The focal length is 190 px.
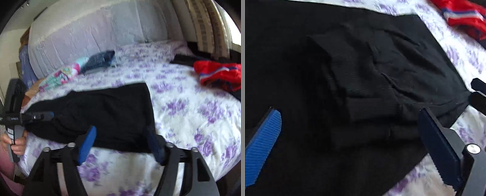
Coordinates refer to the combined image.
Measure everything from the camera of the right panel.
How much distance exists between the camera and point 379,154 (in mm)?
147

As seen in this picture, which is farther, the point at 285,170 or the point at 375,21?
the point at 375,21

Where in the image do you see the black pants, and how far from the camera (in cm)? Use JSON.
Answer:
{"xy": [277, 56], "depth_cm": 14.9}

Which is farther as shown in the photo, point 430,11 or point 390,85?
point 430,11

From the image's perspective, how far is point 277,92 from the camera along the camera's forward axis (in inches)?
5.24

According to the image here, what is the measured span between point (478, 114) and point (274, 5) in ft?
1.07

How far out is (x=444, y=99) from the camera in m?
0.21

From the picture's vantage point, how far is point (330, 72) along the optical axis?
147mm

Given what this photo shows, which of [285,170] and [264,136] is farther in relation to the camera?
[285,170]

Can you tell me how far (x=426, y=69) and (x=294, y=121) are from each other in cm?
17.3

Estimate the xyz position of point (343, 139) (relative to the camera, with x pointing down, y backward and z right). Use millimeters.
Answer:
(31, -135, -16)

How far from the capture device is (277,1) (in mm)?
178

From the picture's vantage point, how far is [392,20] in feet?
0.86

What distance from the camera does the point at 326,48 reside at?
0.505ft

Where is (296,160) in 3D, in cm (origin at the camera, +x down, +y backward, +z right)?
(4.4, -11.6, -4.5)

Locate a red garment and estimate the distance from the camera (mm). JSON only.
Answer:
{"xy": [468, 13], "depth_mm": 438}

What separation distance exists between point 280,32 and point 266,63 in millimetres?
43

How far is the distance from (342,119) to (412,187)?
0.282 ft

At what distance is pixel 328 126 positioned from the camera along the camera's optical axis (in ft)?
0.45
